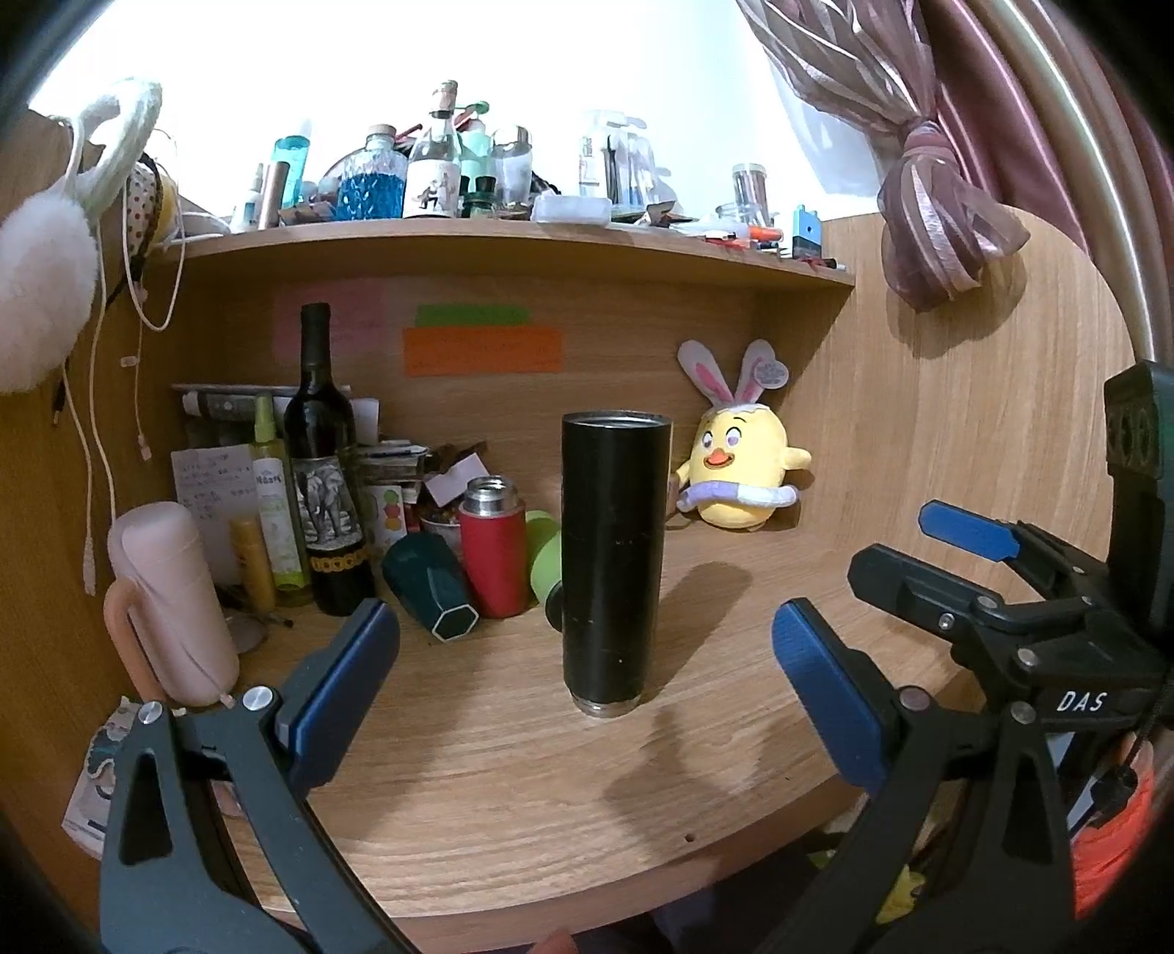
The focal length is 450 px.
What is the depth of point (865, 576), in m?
0.119
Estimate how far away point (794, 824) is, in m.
0.203
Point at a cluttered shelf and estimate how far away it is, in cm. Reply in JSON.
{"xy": [513, 241], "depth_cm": 34.9}
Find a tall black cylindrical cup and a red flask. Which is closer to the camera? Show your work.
Tall black cylindrical cup: at (613, 562), depth ~ 25.0 cm
Red flask: at (492, 555), depth ~ 38.8 cm
Comparison: 25.0 < 38.8
Closer: tall black cylindrical cup
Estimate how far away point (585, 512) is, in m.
0.248
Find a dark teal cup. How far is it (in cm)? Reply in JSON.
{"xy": [432, 587], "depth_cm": 36.4}
